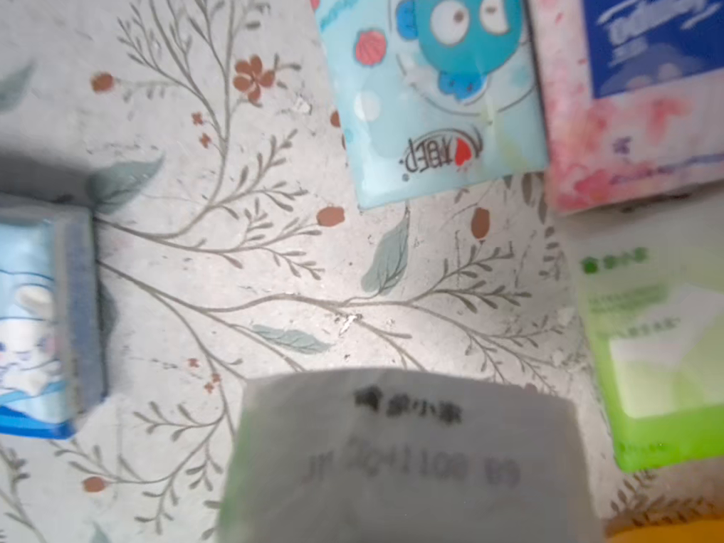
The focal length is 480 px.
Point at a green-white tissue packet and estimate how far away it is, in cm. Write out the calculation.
Pixel: (679, 277)
Endpoints: (665, 201), (718, 455)
Size in the image = sqrt((718 - 665)^2 + (455 - 201)^2) = 259 px
Real size ≈ 7.3 cm
Depth = focal length * real size / size in the image = 480 * 7.3 / 259 = 13.5 cm
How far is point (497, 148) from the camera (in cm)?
12.5
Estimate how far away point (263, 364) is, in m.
0.179
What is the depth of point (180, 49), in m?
0.154
